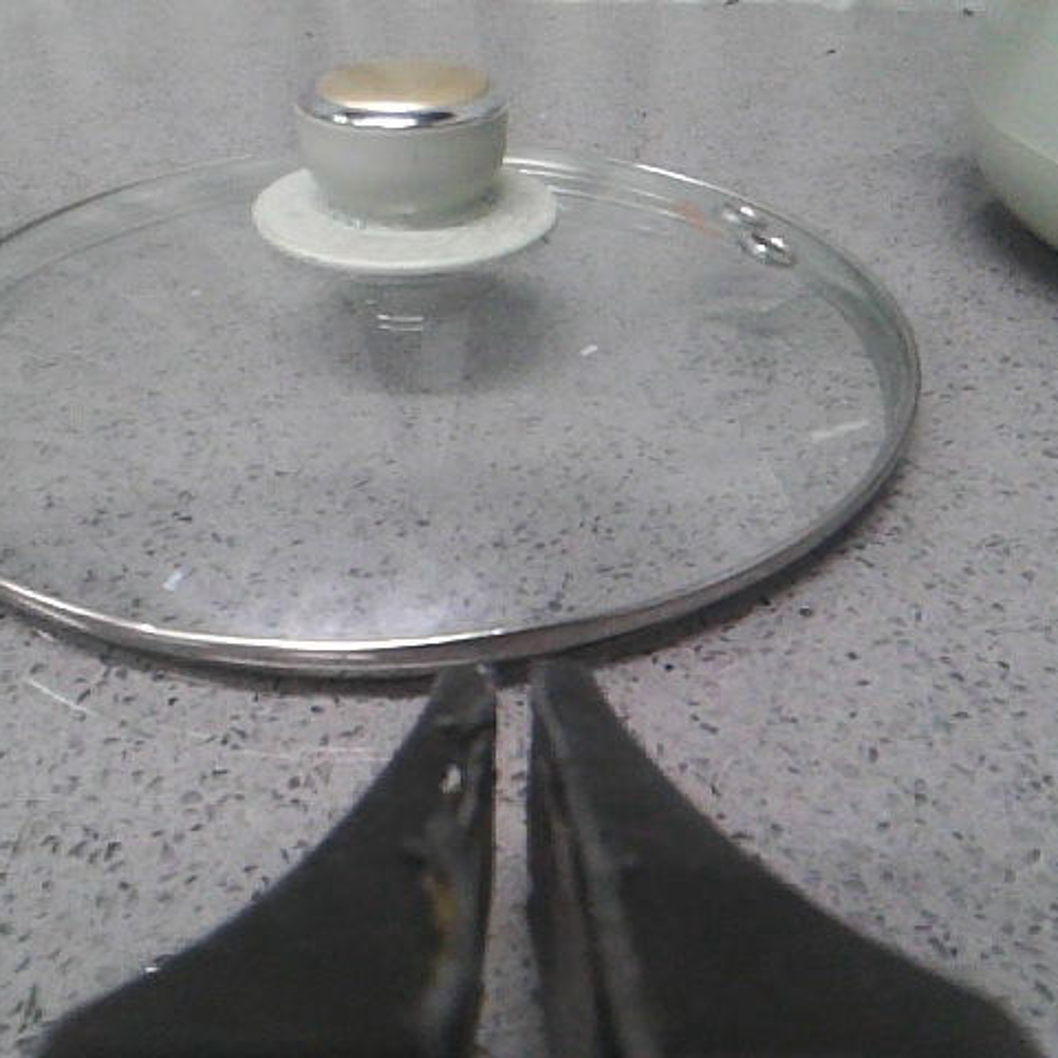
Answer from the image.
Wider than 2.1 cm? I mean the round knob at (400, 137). yes
